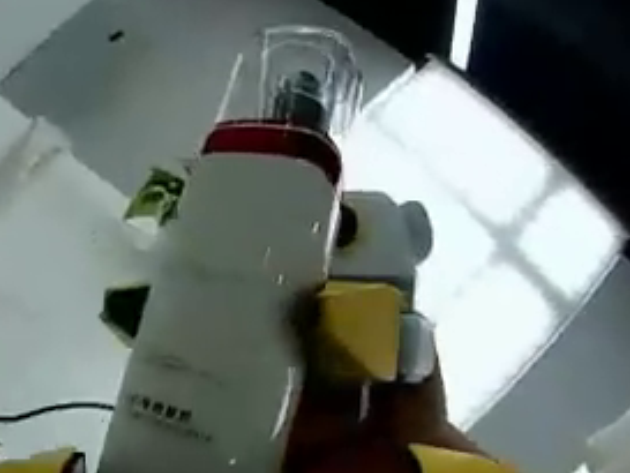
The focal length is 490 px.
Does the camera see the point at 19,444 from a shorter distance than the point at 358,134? Yes
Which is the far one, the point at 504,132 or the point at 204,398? Farther: the point at 504,132
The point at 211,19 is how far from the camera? 10.7 feet, roughly.
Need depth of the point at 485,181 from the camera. It's 9.3 feet away.
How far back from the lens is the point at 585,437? 7.6 feet, roughly.
